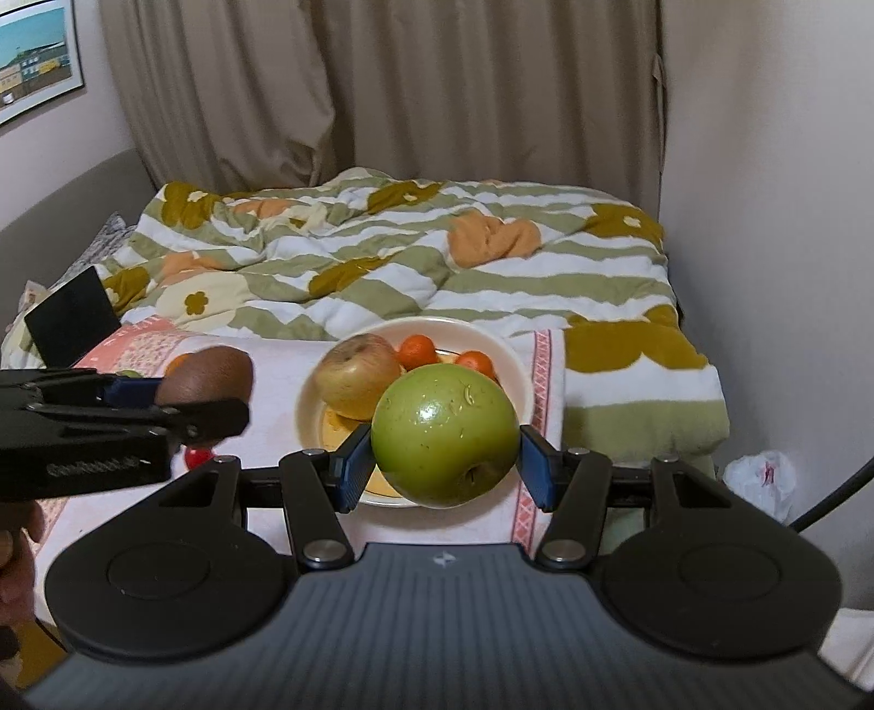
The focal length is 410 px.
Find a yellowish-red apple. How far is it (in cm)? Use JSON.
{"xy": [358, 374], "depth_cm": 30.8}
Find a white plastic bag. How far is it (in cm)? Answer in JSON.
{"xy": [762, 478], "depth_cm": 47.5}
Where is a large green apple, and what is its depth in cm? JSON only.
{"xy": [446, 435], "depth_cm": 11.4}
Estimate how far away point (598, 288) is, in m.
0.757
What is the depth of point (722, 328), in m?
0.764
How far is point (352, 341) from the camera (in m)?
0.337
